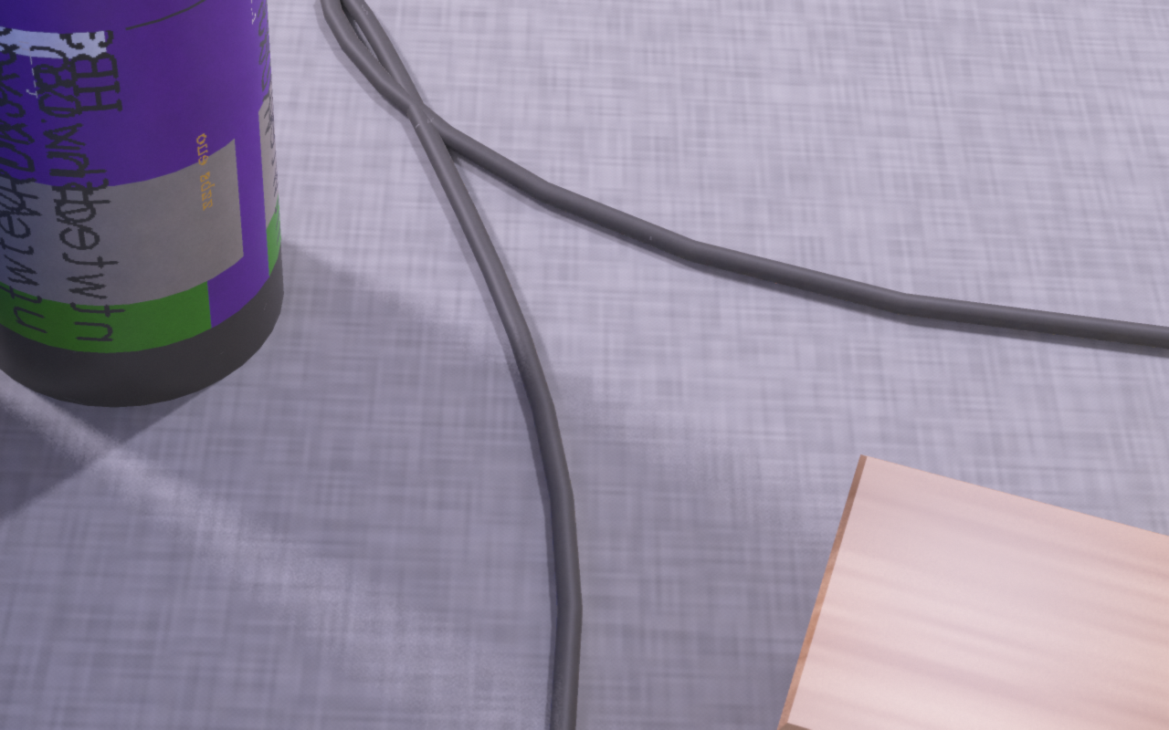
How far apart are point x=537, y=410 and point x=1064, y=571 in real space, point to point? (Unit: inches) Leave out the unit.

4.7

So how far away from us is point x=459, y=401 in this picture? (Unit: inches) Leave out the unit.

16.8

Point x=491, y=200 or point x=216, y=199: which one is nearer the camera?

point x=216, y=199

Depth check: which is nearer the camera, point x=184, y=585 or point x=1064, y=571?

point x=1064, y=571

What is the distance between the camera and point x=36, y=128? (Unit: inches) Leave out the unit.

14.6

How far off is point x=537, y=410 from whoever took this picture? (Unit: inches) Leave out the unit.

16.6

